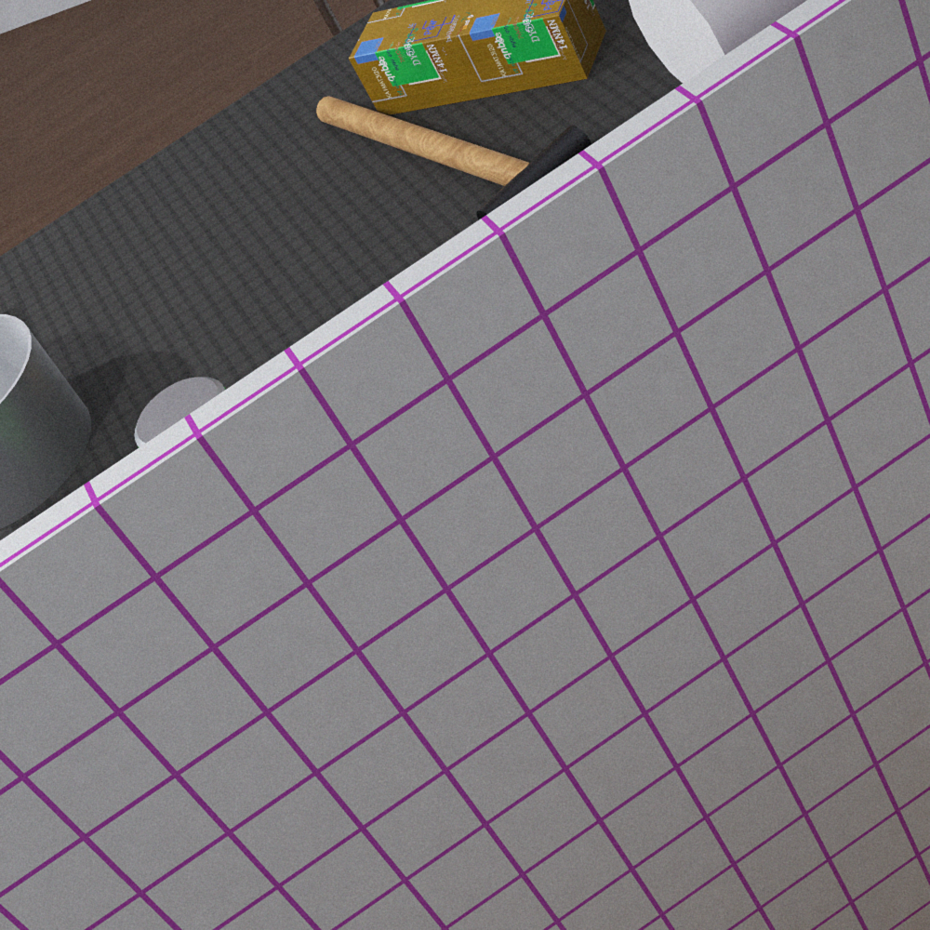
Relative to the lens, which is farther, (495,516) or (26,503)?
(26,503)

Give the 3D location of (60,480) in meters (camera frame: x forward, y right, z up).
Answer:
(1.467, -0.331, -0.013)

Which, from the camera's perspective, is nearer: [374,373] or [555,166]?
[374,373]

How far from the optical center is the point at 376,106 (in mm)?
1653

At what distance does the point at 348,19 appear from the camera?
3.75m

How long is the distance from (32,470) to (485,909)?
609 mm

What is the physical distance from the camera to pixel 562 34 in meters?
1.53

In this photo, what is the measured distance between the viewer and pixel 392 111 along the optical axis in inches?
65.03

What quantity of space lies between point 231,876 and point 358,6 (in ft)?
10.09

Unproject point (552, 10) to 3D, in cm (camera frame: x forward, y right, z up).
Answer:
(152.4, 7.5, 38.7)

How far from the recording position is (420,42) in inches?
62.30

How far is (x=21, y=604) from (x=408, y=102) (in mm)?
944

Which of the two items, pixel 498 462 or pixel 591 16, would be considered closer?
pixel 498 462

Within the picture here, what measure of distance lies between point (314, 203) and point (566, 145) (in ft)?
0.87

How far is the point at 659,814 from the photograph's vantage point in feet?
3.42

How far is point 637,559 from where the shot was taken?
3.055 feet

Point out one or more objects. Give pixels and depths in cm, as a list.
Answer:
- box [473, 50]: 157.0 cm

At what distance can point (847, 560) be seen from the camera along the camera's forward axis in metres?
1.00
